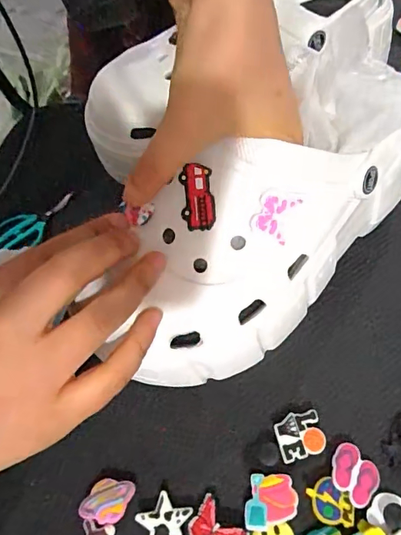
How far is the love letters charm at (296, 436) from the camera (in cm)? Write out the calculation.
Edges: (290, 412), (306, 458)
Actual size ≈ 2.7 cm
Apparent size = √((306 − 290)² + (458 − 412)²) = 49 px
Focal length ≈ 450 px
Depth = focal length × actual size / apparent size = 450 × 2.7 / 49 = 24.8 cm
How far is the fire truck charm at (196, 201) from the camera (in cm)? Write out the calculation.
Edges: (194, 162), (200, 231)
Actual size ≈ 3.5 cm
Apparent size = √((200 − 194)² + (231 − 162)²) = 69 px
Depth = focal length × actual size / apparent size = 450 × 3.5 / 69 = 22.8 cm
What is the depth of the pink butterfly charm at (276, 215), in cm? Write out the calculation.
Edges: (297, 195), (276, 243)
Actual size ≈ 2.7 cm
Apparent size = √((297 − 276)² + (243 − 195)²) = 52 px
Depth = focal length × actual size / apparent size = 450 × 2.7 / 52 = 23.4 cm
